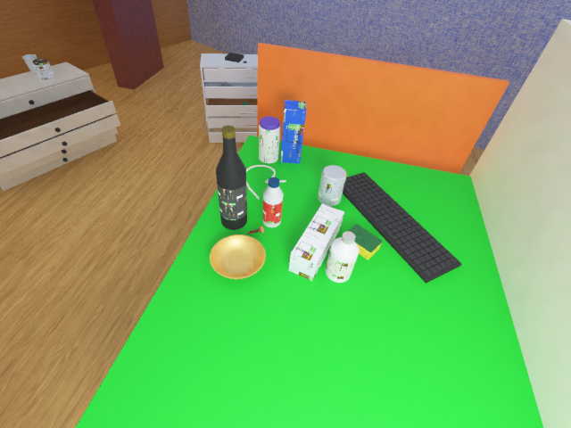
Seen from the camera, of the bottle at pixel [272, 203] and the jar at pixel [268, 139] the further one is the jar.
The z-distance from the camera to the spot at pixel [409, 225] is thirty-eight inches.
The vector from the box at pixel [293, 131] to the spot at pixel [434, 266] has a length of twenty-three inches.
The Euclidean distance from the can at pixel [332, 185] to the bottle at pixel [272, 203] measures eight inches.
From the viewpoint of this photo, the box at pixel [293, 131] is forty-three inches away.
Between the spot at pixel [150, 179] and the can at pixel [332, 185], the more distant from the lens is the spot at pixel [150, 179].
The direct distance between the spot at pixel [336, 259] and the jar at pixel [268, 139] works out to twenty inches.
